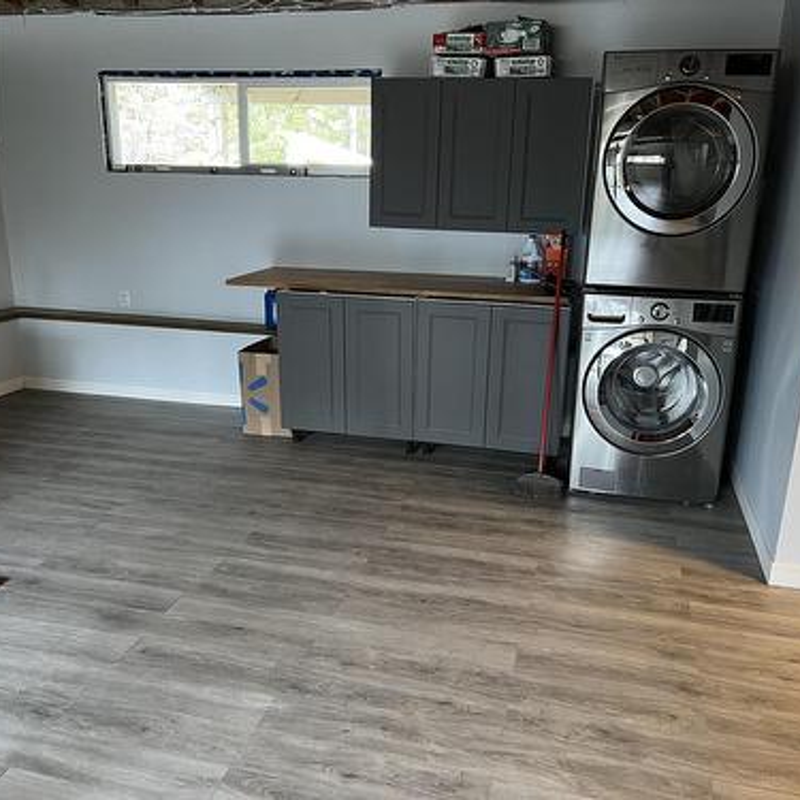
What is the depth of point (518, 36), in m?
3.658
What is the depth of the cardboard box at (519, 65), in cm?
366.9
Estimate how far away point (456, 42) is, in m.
3.712
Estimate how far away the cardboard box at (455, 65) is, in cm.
373.0
